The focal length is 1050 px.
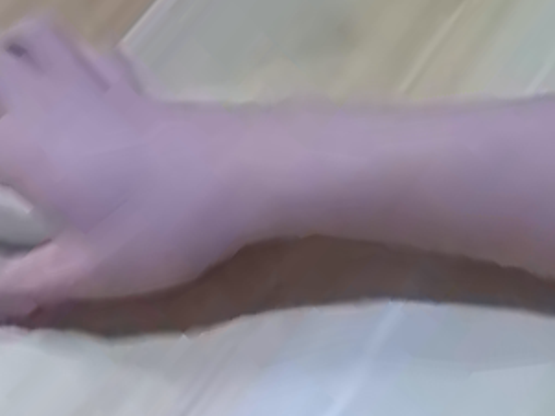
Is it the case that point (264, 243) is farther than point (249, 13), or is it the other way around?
point (249, 13)

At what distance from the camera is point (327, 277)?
1.230ft

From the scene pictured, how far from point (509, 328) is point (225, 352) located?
0.331ft

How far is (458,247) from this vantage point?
366 millimetres

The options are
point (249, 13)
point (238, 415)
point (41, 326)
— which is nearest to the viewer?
point (238, 415)

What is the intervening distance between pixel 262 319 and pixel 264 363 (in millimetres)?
18

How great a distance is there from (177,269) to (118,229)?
0.03m

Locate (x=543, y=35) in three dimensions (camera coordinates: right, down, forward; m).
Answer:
(0.126, -0.082, 0.494)

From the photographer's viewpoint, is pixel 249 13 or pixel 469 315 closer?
pixel 469 315

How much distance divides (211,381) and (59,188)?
8.5cm

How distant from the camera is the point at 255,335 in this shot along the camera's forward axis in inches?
14.47

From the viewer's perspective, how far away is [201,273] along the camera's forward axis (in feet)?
1.21

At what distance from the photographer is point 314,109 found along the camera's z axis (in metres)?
0.37

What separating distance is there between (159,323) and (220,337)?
2.4cm

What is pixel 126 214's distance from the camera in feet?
1.21

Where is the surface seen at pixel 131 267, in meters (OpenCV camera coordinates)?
(-0.051, 0.021, 0.370)

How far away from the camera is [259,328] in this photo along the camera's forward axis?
369mm

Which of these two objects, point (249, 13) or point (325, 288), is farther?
point (249, 13)

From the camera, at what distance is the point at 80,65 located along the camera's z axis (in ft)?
1.31

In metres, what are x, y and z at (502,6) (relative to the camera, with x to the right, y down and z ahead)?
(0.108, -0.097, 0.497)

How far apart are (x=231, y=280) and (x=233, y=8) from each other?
0.16 meters

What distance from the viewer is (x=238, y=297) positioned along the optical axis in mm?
375

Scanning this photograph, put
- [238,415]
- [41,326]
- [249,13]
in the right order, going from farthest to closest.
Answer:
[249,13] → [41,326] → [238,415]
